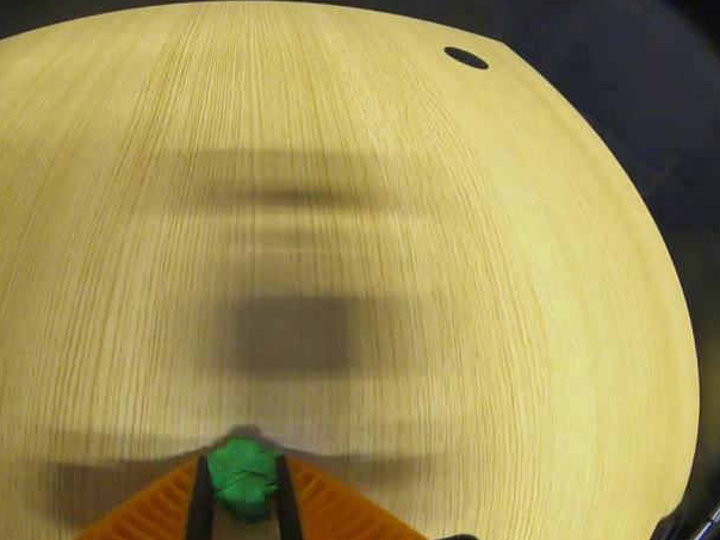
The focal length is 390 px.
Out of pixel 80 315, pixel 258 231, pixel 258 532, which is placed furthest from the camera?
pixel 258 231

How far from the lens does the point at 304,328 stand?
16.7 centimetres

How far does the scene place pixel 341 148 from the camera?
23.4 cm

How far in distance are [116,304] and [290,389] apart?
9.2 centimetres

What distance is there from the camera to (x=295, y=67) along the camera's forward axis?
0.283 m

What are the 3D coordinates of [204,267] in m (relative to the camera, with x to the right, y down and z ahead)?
(-0.073, -0.002, 0.169)

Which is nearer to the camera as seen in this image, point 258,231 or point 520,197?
point 258,231

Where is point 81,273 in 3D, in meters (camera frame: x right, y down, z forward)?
(-0.134, 0.000, 0.149)

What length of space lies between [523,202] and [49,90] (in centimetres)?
40.3

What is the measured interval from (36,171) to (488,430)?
31.8 cm

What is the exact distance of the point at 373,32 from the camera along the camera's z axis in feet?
1.207

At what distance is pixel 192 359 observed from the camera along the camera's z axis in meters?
0.146

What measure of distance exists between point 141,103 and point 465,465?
0.328 metres

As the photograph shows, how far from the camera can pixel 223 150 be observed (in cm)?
21.0

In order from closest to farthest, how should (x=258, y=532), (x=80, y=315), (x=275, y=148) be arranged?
(x=258, y=532)
(x=80, y=315)
(x=275, y=148)

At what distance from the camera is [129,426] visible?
123 mm

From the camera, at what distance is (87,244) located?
15.8 centimetres

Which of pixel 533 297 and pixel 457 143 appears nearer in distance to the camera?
pixel 533 297

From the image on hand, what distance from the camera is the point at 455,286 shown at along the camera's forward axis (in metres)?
0.201

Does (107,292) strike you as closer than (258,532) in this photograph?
No

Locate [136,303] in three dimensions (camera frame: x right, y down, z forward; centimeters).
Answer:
(-10.1, 1.7, 15.1)

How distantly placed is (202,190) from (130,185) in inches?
1.70

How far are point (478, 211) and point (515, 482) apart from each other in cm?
17.7
